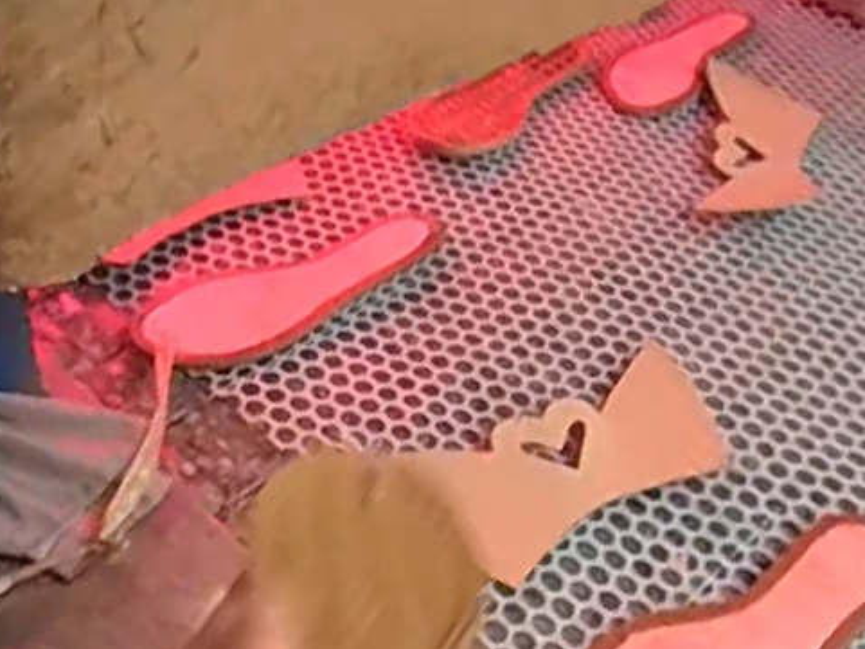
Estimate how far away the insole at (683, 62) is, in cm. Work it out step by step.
Edges: (602, 91), (751, 24)
Actual size ≈ 14.2 cm
Apparent size = sqrt((751 - 602)^2 + (91 - 24)^2) = 163 px
Focal length ≈ 1100 px
Depth = focal length * actual size / apparent size = 1100 * 14.2 / 163 = 95.8 cm
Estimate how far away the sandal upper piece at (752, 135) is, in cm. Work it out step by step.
Edges: (722, 60), (722, 213)
Actual size ≈ 12.0 cm
Apparent size = 213 - 60 = 153 px
Depth = focal length * actual size / apparent size = 1100 * 12.0 / 153 = 86.3 cm
